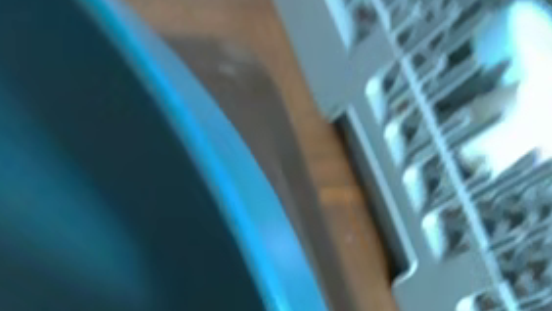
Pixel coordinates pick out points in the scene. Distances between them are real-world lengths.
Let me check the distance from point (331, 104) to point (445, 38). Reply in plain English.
About 19 cm.
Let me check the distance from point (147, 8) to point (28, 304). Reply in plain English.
About 42 cm.
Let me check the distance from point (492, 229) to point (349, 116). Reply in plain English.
About 19 cm.
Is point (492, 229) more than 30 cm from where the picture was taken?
yep
